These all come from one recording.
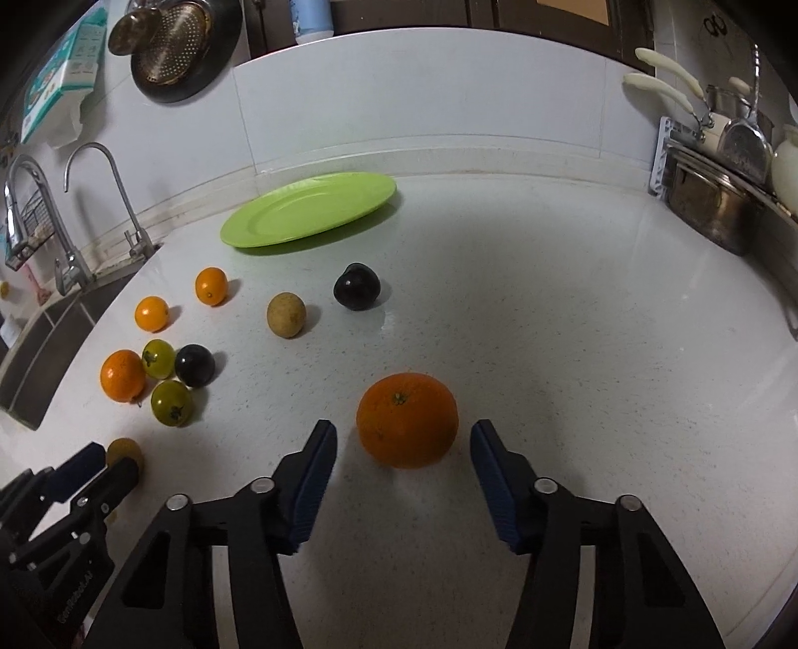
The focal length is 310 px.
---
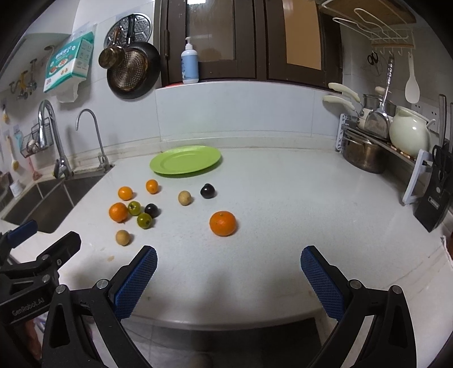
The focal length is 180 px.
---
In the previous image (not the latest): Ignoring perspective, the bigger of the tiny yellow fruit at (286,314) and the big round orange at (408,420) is the big round orange.
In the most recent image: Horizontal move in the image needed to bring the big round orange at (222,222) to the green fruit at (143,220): left.
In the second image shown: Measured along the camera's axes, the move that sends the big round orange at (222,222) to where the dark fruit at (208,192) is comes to 32 mm left, 47 mm up and 91 mm forward.
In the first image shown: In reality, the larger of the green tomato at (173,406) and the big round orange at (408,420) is the big round orange.
